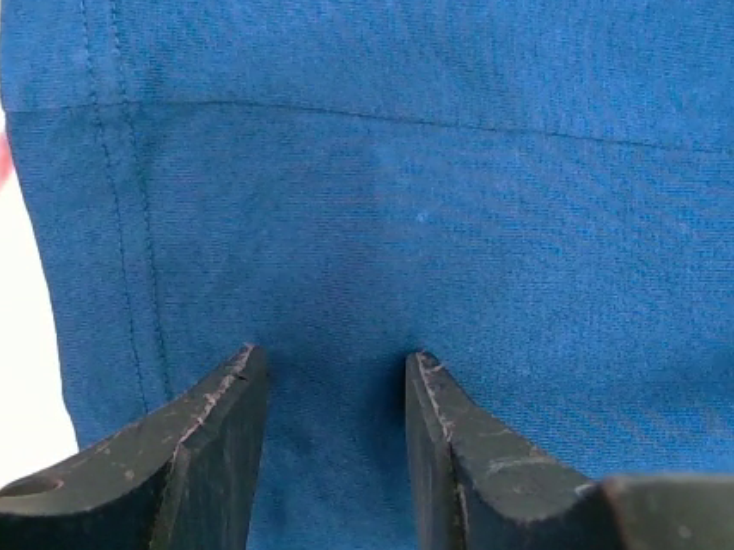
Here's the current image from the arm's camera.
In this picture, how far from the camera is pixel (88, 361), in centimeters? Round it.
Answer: About 15 cm.
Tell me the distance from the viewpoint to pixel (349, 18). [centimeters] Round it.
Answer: About 14 cm.
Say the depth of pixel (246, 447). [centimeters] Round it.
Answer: About 13 cm.
